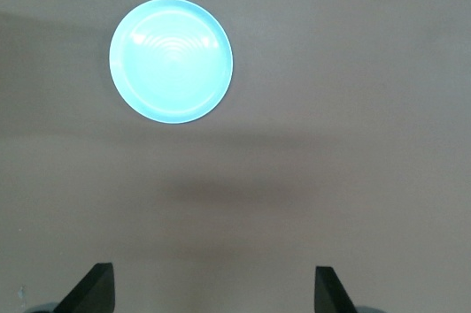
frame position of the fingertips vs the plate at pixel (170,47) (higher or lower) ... lower
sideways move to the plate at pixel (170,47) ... left: 9.4 cm
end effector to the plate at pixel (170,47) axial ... 38.8 cm
